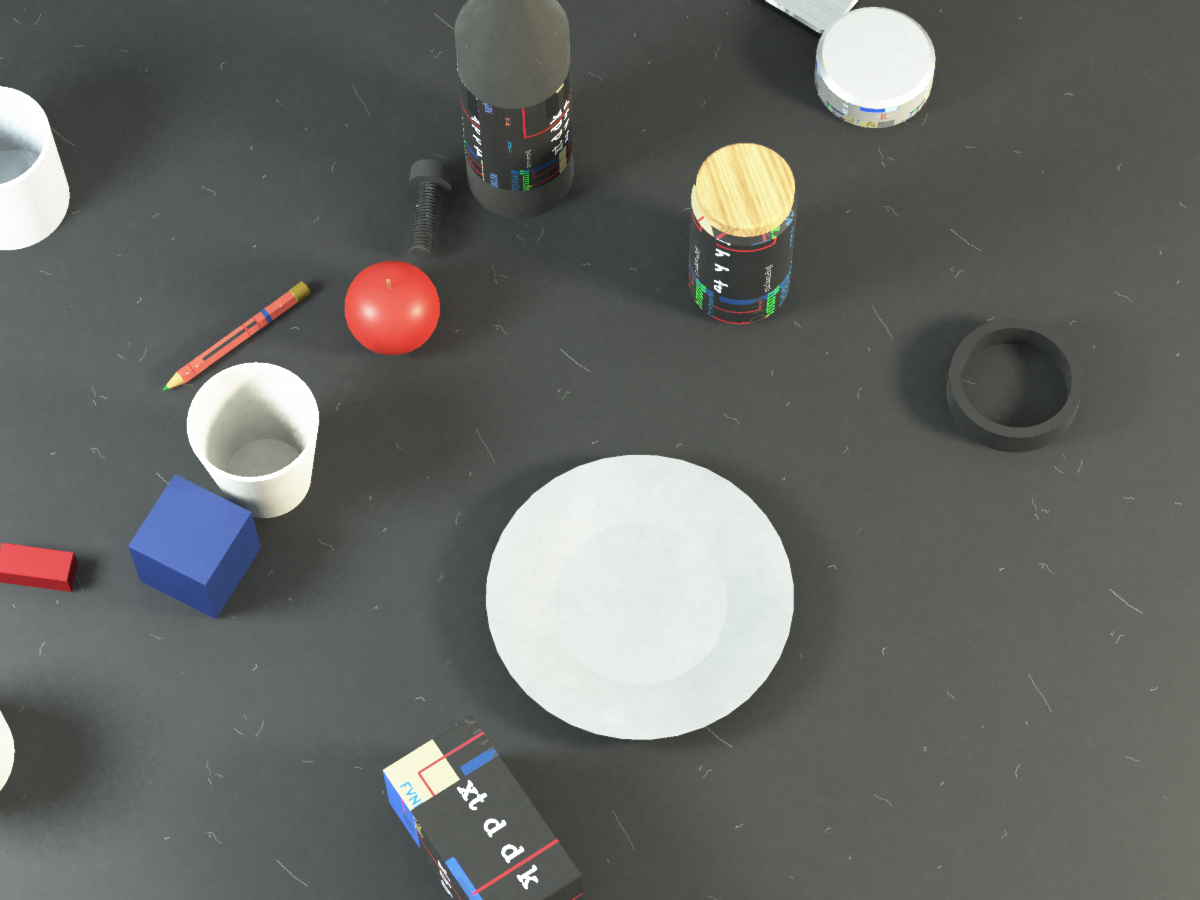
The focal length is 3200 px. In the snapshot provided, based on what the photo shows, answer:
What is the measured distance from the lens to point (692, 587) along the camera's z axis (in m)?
2.143

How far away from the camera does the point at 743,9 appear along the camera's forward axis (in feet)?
7.679

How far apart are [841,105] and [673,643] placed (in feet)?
1.386

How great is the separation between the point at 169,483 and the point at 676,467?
1.116 feet

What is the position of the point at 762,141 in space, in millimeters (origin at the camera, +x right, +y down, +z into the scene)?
(116, -221, 2293)

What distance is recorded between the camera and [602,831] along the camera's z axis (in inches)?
81.72

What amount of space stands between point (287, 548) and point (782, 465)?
341mm

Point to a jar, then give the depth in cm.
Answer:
(742, 233), 211.3 cm

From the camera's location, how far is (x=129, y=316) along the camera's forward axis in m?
2.237

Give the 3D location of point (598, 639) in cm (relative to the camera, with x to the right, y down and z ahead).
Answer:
(-0.1, 12.6, 212.8)

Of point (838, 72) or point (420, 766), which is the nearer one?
point (420, 766)

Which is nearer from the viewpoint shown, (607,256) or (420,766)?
(420,766)

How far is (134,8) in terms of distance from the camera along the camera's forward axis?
2345mm

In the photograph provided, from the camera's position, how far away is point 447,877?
2019 mm

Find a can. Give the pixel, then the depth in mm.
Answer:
[874,67], 2278 mm

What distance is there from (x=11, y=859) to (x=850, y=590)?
0.579 metres

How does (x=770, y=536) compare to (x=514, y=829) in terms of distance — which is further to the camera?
(x=770, y=536)

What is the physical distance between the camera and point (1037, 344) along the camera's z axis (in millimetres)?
2214

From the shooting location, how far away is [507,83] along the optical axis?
82.81 inches
